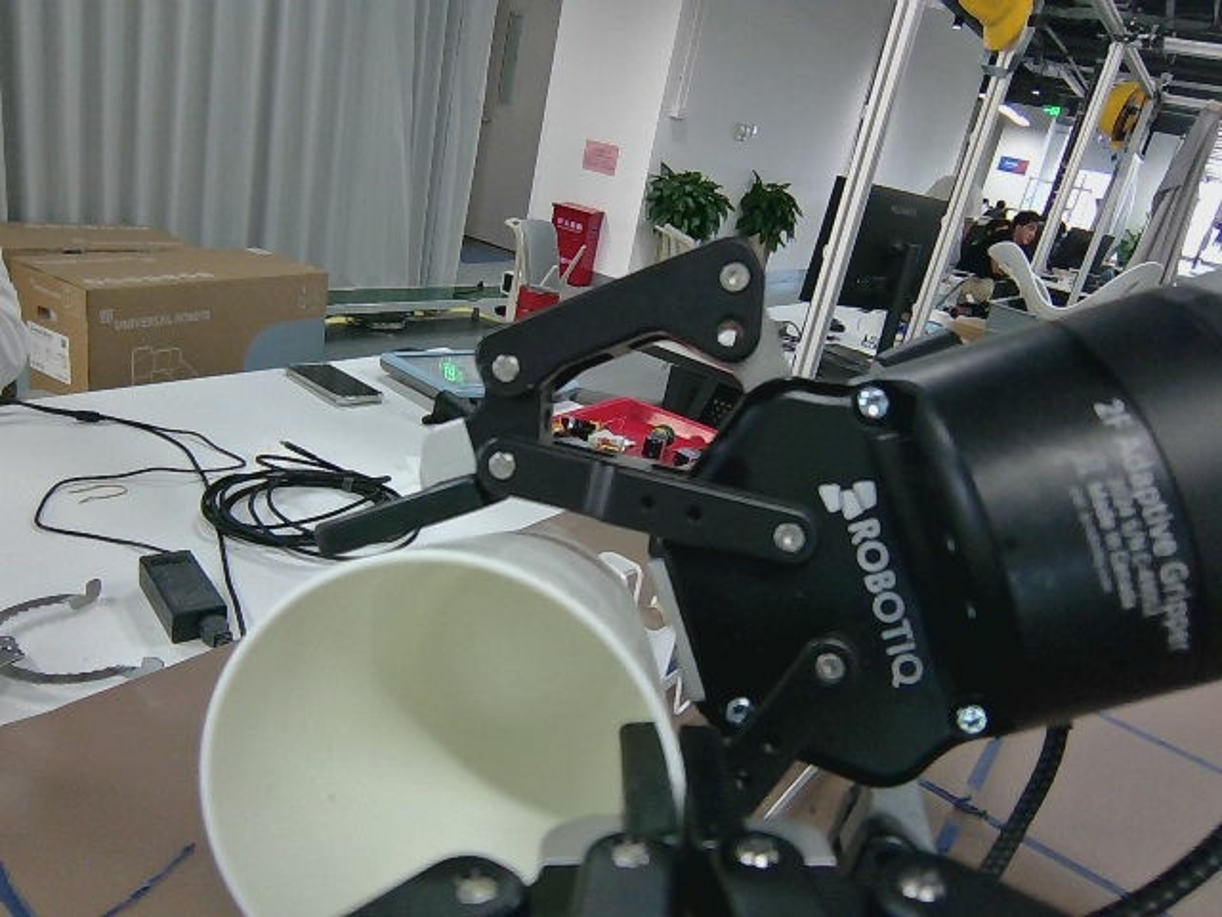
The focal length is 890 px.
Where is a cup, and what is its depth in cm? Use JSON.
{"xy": [430, 702], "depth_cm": 20.7}
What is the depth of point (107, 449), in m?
1.05
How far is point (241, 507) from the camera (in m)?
0.98
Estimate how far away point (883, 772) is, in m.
0.17
